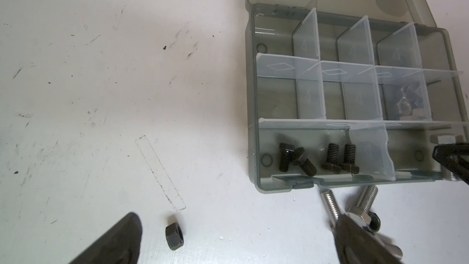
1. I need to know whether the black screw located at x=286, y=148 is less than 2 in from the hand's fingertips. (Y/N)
N.
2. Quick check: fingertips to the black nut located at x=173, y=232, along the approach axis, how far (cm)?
6.3
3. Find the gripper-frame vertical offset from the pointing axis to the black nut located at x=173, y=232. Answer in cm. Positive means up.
-10.0
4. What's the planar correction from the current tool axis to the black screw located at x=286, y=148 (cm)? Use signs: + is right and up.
5.8, -5.2
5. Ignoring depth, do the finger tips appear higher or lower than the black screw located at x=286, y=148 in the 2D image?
Lower.
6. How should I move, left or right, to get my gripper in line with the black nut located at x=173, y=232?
left
